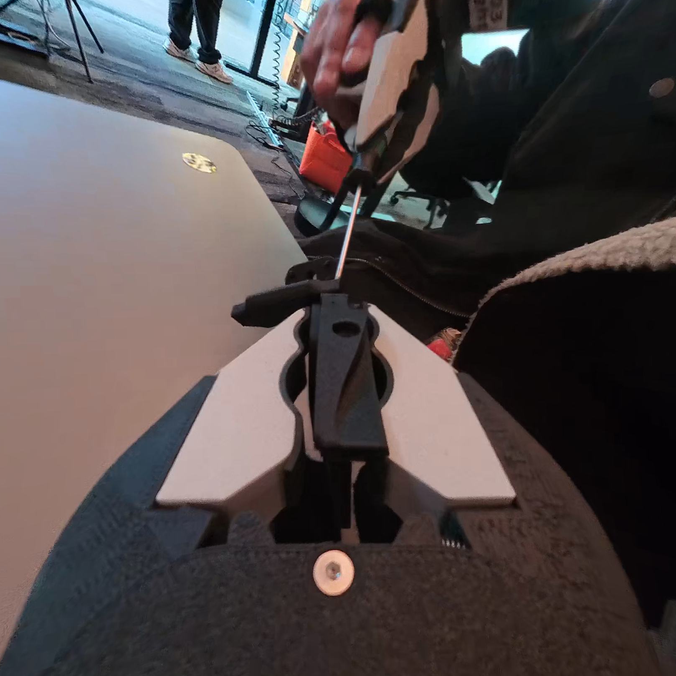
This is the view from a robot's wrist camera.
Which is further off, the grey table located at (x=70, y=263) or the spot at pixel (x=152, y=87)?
the spot at pixel (x=152, y=87)
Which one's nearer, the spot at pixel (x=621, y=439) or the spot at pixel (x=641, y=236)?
the spot at pixel (x=641, y=236)
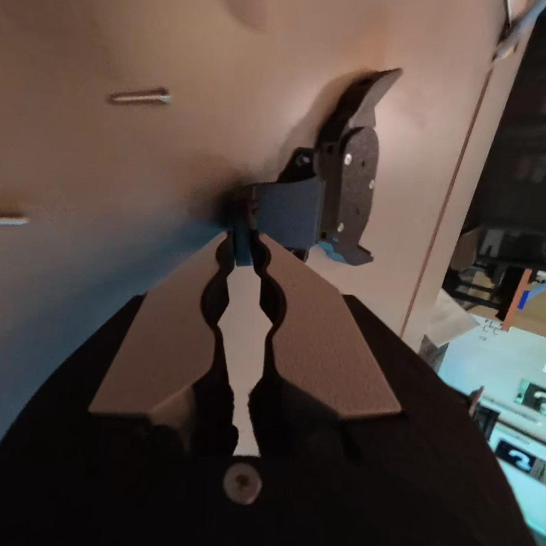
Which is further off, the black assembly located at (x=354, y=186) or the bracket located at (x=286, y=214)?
the black assembly
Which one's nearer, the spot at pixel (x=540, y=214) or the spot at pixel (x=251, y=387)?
the spot at pixel (x=251, y=387)
